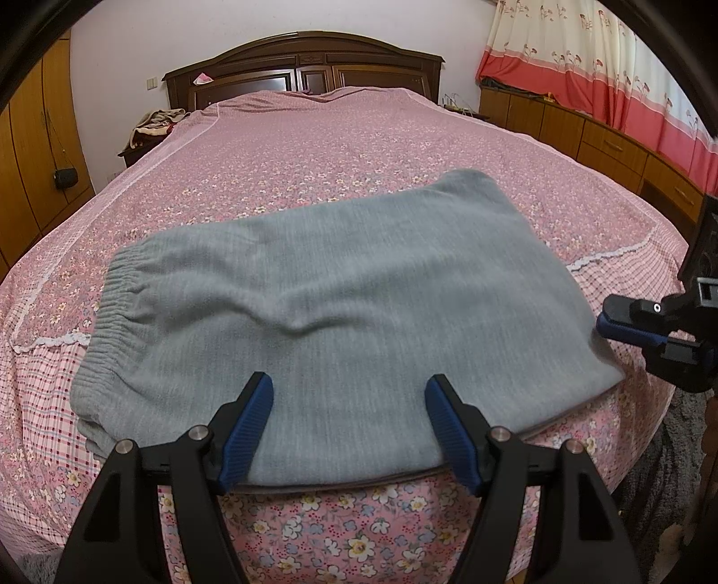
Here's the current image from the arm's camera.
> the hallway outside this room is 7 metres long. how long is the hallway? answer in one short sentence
the hallway is 7 metres long.
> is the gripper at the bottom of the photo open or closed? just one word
open
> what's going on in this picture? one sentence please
a gripper is in front of a folded grey garment lying on a bed with a pink floral cover, in a bedroom with wooden furniture and curtains.
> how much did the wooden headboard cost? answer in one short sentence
i can't tell its price from a photo.
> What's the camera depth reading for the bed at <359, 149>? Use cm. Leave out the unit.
36.8
